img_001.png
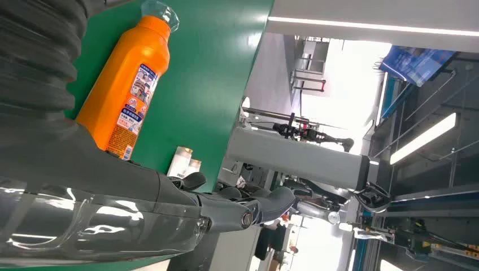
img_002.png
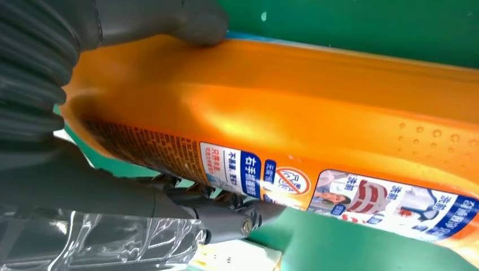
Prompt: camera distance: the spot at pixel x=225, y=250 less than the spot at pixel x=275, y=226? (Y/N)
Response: N

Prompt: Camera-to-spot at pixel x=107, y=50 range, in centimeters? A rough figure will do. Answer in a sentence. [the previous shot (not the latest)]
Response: The estimated depth of the spot at pixel x=107, y=50 from the camera is 38 cm.

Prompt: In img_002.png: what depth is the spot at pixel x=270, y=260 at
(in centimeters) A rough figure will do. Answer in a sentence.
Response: In camera coordinates, the spot at pixel x=270, y=260 has a depth of 34 cm.

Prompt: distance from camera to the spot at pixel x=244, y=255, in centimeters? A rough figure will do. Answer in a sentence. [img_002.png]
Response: The spot at pixel x=244, y=255 appears at a camera distance of 35 cm.

